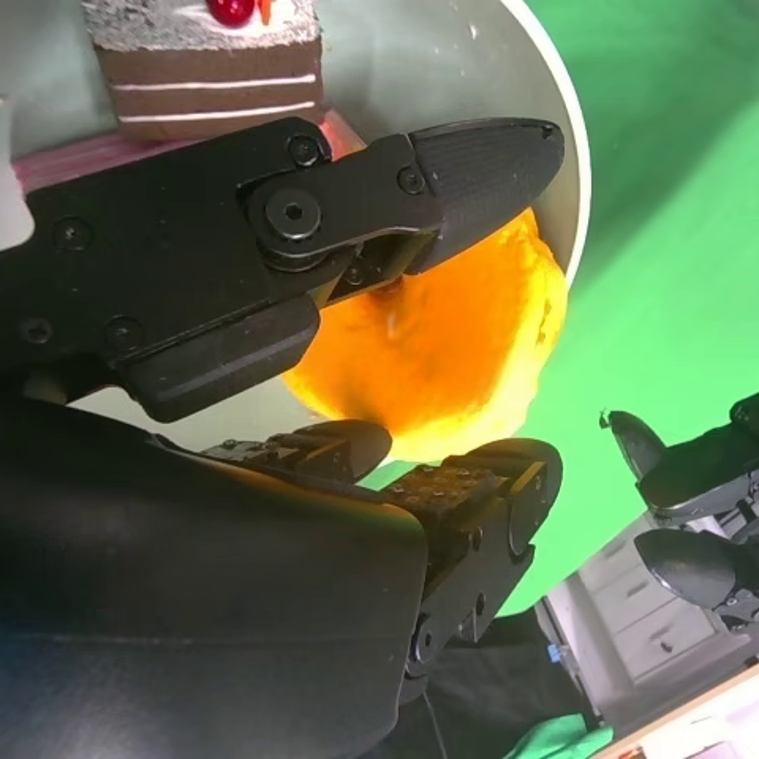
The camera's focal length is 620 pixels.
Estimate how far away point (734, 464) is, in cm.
19.1
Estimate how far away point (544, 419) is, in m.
0.444
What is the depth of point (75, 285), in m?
0.066
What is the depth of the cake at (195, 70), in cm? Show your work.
True span: about 5.9 cm
Endpoints: (101, 70), (320, 70)
Span in pixels = 320 - 101 = 219 px
Distance from the camera = focal length * true span / span in pixels = 620 * 5.9 / 219 = 16.7 cm
